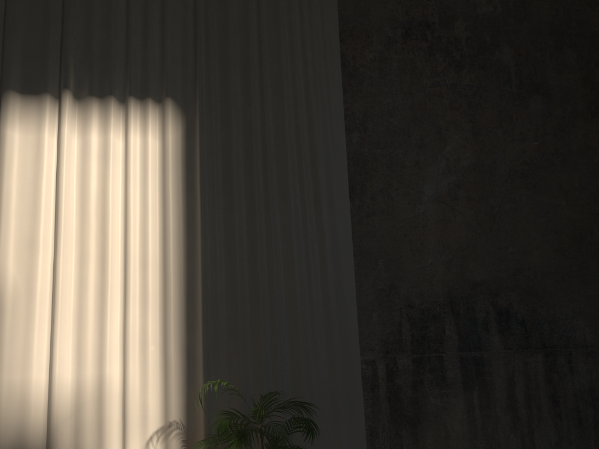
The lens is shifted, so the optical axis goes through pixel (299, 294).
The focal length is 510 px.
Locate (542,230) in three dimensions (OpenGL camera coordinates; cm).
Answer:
(288, 76, -609)

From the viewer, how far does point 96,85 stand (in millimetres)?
5420

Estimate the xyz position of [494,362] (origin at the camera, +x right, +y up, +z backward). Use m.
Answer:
(2.17, -0.76, -5.71)

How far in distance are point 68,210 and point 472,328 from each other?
4.45 meters

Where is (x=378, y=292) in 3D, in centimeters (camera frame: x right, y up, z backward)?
(87, 2, -565)

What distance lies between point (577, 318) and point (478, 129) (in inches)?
99.1

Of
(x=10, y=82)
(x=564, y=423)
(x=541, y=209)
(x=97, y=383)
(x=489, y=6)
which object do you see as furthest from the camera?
(x=489, y=6)

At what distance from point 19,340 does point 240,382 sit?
6.99ft

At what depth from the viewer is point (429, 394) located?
553 centimetres

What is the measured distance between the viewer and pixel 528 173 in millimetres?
6197

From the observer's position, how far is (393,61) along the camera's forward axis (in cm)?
619

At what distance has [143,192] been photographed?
529 centimetres

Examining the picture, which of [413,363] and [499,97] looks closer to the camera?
[413,363]

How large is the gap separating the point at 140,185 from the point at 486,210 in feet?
12.8

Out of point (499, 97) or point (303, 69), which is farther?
point (499, 97)

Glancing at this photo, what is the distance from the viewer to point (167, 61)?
5549 mm

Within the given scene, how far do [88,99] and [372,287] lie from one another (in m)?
3.61

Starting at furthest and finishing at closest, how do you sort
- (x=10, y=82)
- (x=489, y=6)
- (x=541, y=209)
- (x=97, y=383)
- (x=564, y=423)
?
(x=489, y=6) → (x=541, y=209) → (x=564, y=423) → (x=10, y=82) → (x=97, y=383)

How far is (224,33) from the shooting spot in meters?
5.74

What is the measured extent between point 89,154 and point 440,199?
12.7 feet

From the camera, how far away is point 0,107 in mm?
5188

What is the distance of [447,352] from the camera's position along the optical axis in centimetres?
565

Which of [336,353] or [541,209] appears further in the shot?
[541,209]
